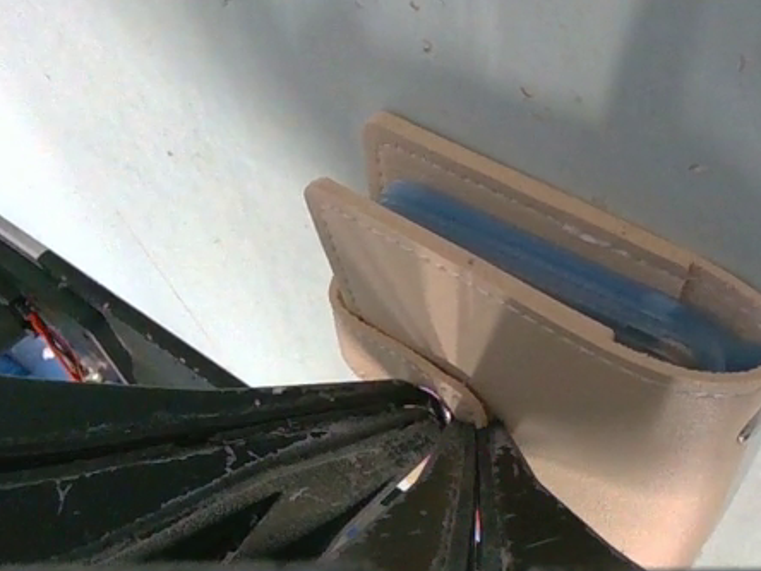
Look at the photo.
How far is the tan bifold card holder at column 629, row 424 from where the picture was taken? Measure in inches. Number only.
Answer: 4.4
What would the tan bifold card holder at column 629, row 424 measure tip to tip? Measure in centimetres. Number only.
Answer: 7.9
